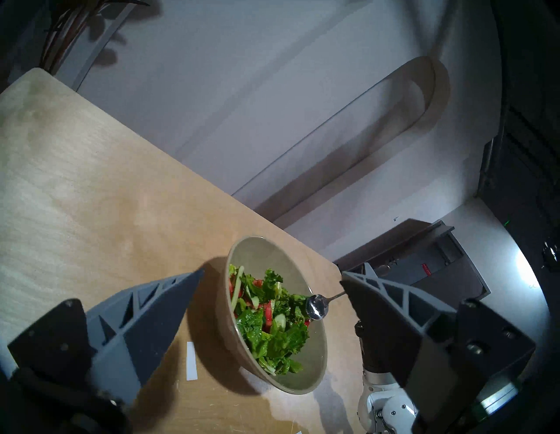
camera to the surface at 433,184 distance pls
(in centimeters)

About 268.1 cm.

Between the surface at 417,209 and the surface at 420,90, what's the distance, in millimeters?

About 1978 mm.

